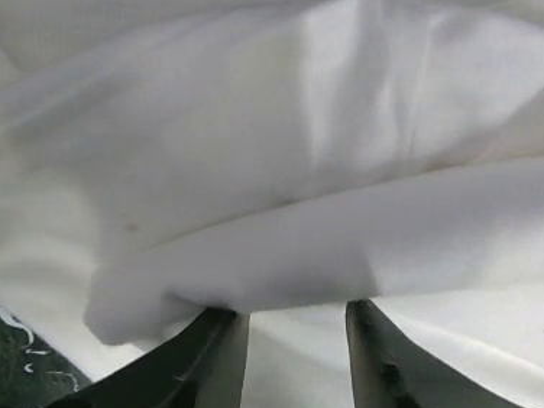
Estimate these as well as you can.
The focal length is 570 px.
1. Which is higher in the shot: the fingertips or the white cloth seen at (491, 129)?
In the shot, the white cloth seen at (491, 129) appears higher than the fingertips.
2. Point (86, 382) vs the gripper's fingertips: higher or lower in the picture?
In the picture, point (86, 382) appears lower than the gripper's fingertips.
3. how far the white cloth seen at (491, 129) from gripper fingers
Looks like 66 mm.
